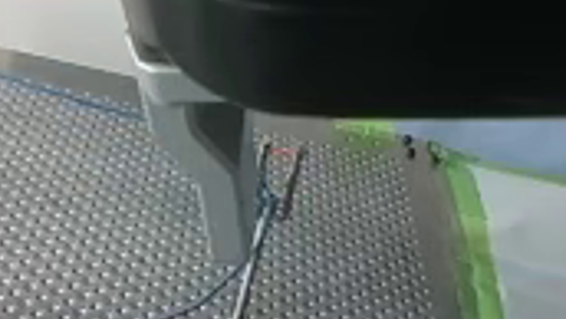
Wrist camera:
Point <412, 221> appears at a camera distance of 99.5 cm.
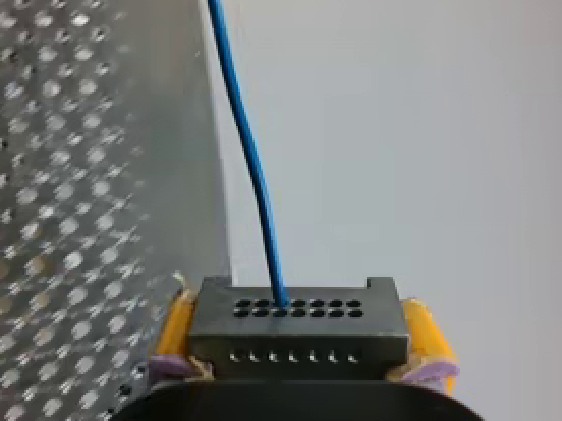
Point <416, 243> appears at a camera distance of 43.2 cm.
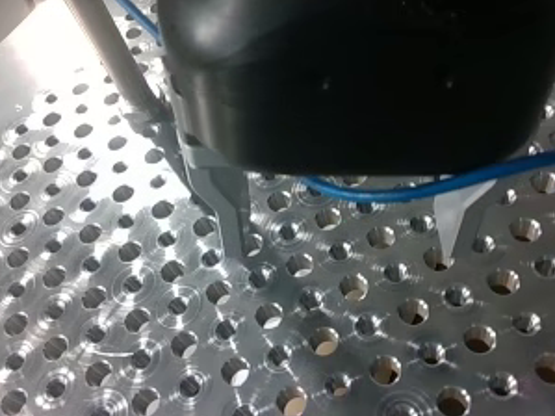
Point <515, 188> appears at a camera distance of 18.4 cm.
